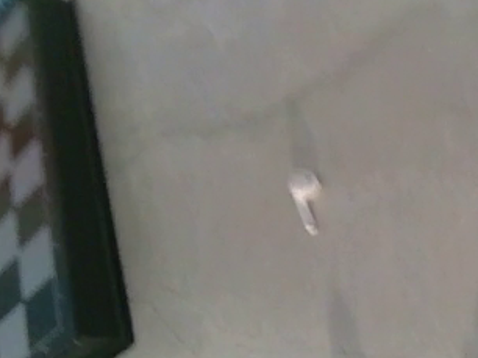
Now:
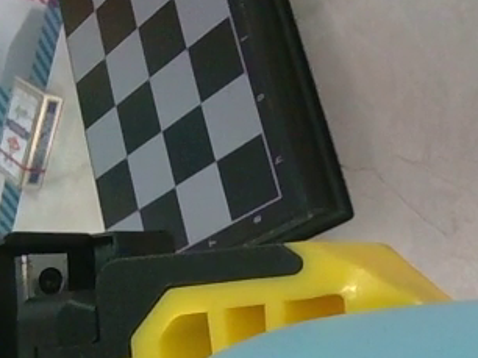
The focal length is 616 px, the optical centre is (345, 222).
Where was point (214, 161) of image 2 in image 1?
[22, 301]
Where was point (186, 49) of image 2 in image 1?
[13, 209]
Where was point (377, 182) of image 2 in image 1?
[151, 311]
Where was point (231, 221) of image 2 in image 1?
[29, 353]
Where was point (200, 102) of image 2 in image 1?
[17, 252]
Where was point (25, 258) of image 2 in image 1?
out of view
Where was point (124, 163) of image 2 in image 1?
out of view
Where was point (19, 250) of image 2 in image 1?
moved
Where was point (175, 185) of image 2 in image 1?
out of view
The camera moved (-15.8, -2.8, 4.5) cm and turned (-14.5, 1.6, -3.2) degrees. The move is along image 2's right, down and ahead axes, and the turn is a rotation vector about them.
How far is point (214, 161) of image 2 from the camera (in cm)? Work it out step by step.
Same point in image 1: (22, 301)
Lens distortion: small
With the camera's turn undone = (22, 301) rotated by (14.5, -1.6, 3.2) degrees = (-1, 125)
Disparity in x = -1 - 214 = -215 px
Pixels from centre = -1 - 345 = -346 px
Depth = (focal length × move right - pixels from centre × move ahead) / disparity = (616 × (-15.8) - (-346) × 4.5) / (-215) = (-9732.8 - (-1557)) / (-215) = -8175.8 / (-215) = 38.0 cm
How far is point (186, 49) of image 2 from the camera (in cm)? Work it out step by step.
Same point in image 1: (13, 209)
Lens distortion: small
With the camera's turn undone = (13, 209) rotated by (14.5, -1.6, 3.2) degrees = (-19, 27)
Disparity in x = -19 - 186 = -205 px
Pixels from centre = -19 - 345 = -364 px
Depth = (focal length × move right - pixels from centre × move ahead) / disparity = (616 × (-15.8) - (-364) × 4.5) / (-205) = (-9732.8 - (-1638)) / (-205) = -8094.8 / (-205) = 39.5 cm
